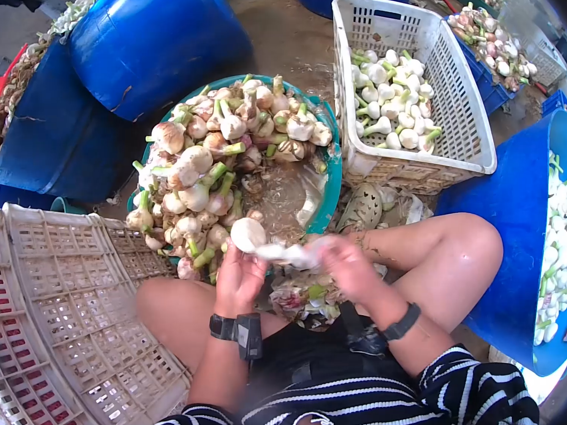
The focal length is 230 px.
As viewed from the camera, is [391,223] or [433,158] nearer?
[433,158]

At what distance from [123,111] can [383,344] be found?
2.788 ft

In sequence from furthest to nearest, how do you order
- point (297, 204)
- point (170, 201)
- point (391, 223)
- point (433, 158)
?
1. point (391, 223)
2. point (297, 204)
3. point (170, 201)
4. point (433, 158)

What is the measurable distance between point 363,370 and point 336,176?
0.399 metres

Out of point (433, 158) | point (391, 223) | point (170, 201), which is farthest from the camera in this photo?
point (391, 223)

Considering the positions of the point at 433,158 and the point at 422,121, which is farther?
the point at 422,121

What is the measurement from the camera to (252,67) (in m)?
0.763

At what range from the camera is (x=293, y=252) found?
30.3cm

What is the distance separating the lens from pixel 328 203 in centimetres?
52.4

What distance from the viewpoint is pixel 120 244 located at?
1.750 ft

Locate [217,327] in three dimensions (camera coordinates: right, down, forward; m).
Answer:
(-0.094, 0.172, 0.306)

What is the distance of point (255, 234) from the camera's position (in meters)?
0.364

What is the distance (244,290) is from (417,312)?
0.862 feet

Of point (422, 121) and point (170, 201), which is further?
point (422, 121)

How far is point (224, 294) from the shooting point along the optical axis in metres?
0.336

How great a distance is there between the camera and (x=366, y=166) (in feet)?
1.608

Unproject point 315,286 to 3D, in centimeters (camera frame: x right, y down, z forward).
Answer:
(8.3, 18.9, 57.4)

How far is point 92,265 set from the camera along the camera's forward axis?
0.372m

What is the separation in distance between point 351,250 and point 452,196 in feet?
1.626

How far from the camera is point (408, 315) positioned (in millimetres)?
272

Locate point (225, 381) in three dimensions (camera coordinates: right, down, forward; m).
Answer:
(-0.079, 0.253, 0.274)

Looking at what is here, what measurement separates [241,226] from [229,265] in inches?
2.54

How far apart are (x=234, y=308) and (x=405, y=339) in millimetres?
259
